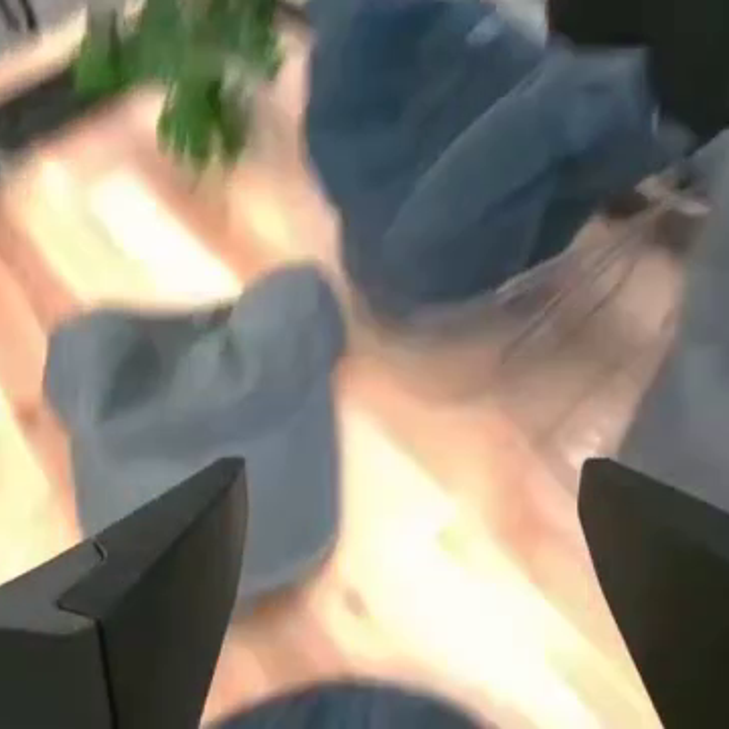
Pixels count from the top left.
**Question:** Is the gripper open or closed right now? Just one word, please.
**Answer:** Open

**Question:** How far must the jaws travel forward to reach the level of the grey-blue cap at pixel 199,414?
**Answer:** 22.0 cm.

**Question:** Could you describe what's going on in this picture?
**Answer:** A gripper with two dark jaws is held above a sunlit, wood-toned surface with several grey and blue items that look like fabric, at least one of them resembling a cap. Green leaves show near the top left, and something clear and shiny, like plastic, lies toward the right. The picture is rather blurry.

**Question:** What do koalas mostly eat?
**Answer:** Koalas mostly eat eucalyptus leaves.

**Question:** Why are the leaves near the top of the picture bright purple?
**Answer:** They're green, not purple.

